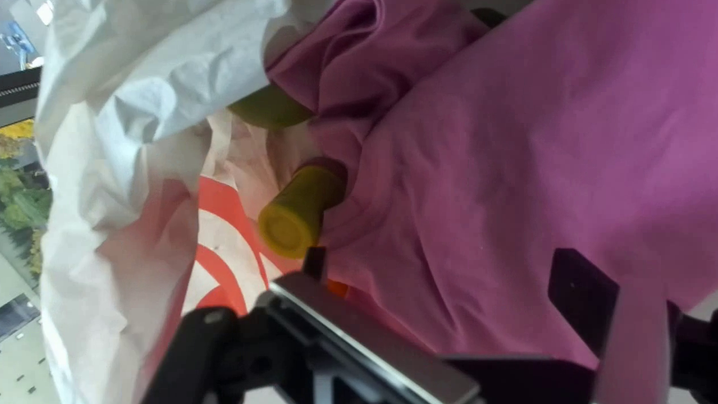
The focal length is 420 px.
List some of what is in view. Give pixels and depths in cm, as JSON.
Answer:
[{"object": "small yellow cylindrical container", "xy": [303, 206], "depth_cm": 25.0}, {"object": "large folded pink cloth", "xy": [497, 167], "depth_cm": 18.6}]

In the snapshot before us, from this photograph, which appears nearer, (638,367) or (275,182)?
(638,367)

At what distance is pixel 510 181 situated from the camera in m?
0.185

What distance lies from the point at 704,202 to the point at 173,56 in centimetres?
18.8

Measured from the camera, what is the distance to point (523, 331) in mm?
195

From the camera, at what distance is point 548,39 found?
0.170 m

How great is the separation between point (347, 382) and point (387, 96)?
148 millimetres

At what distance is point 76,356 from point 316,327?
0.135m

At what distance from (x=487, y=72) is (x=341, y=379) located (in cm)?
14.5

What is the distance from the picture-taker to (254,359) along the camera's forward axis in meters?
0.108

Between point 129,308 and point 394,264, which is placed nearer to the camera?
point 129,308

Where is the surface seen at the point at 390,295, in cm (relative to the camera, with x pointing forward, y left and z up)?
(22.1, -1.6, -4.9)

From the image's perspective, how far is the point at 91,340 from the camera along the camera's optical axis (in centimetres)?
17.5

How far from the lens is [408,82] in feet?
0.667

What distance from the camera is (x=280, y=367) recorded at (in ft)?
0.366

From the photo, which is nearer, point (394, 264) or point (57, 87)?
point (57, 87)

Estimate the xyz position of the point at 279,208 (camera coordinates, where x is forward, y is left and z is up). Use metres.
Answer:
(0.247, 0.047, -0.004)

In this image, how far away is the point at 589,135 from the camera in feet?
0.542
